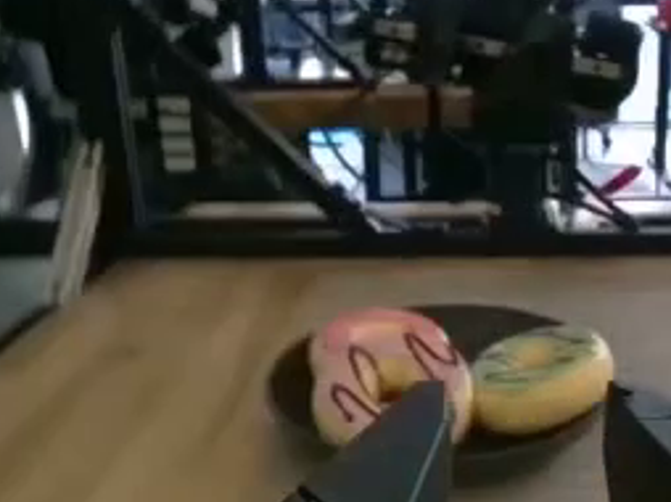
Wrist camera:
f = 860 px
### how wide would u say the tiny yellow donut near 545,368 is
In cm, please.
about 7.3 centimeters

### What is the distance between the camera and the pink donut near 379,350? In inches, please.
about 18.4 inches

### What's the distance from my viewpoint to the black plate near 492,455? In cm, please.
about 41.0 centimeters

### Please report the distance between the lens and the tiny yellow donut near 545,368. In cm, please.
about 46.0 centimeters

